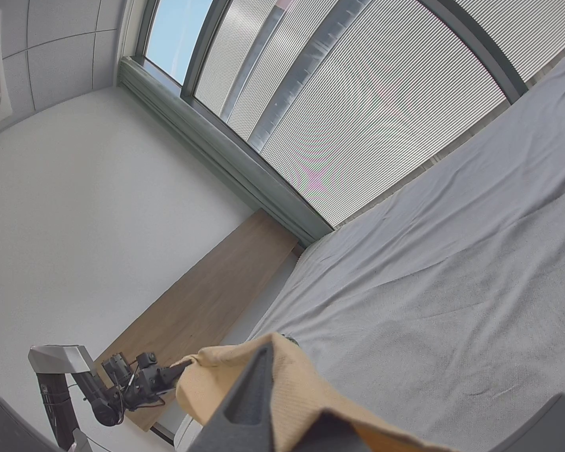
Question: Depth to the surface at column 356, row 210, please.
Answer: 1.32m.

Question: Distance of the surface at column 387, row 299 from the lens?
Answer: 0.46m.

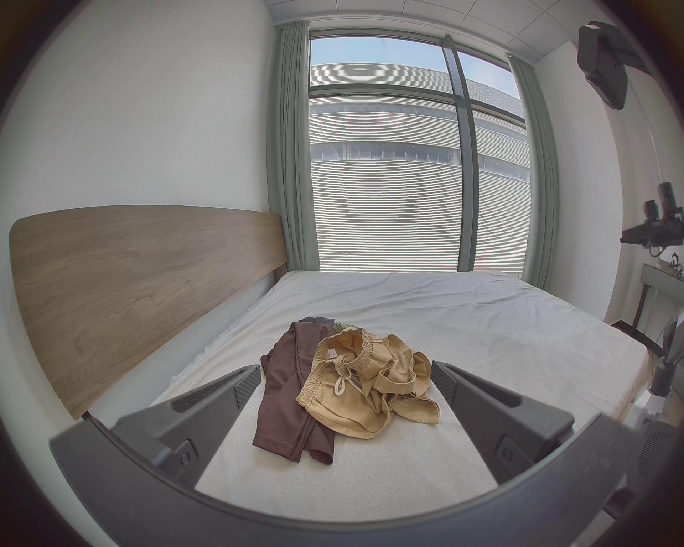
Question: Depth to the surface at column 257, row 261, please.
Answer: 1.01m.

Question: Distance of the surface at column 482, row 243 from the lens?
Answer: 1.43m.

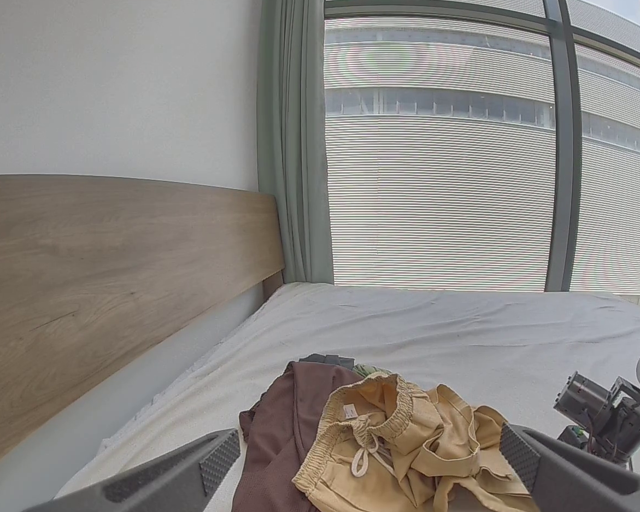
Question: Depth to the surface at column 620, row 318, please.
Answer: 0.80m.

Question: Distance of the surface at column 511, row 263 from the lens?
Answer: 1.41m.

